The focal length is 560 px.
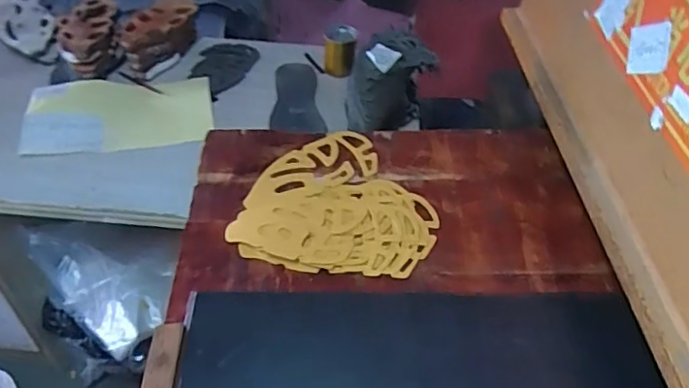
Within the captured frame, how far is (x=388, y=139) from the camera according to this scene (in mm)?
903

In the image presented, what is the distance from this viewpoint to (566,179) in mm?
839

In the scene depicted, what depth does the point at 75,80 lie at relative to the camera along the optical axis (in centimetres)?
118.7

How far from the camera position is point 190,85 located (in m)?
1.23

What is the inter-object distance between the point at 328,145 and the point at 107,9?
2.389 feet

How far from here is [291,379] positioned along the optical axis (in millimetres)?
630

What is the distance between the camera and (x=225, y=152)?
0.88 m

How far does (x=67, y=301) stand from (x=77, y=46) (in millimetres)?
567

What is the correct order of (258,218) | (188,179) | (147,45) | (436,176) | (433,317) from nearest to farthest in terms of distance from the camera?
(433,317)
(258,218)
(436,176)
(188,179)
(147,45)

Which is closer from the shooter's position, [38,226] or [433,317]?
[433,317]

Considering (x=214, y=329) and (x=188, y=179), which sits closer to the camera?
(x=214, y=329)

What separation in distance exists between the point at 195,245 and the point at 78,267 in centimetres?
64.7

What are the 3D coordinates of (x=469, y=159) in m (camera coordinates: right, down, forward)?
(0.193, -0.053, 0.861)

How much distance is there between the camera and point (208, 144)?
2.958 ft

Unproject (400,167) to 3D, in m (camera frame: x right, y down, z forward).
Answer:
(0.086, -0.041, 0.855)

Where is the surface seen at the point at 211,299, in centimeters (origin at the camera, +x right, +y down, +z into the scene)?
(-16.5, 13.0, 68.9)

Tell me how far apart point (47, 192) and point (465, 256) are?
2.449 ft

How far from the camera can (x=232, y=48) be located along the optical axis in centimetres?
133.6

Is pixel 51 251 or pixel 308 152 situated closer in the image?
pixel 308 152

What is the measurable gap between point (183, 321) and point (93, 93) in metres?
0.75

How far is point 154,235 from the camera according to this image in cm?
128.5

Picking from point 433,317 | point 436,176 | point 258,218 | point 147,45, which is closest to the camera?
point 433,317

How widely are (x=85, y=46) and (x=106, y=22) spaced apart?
0.10 metres
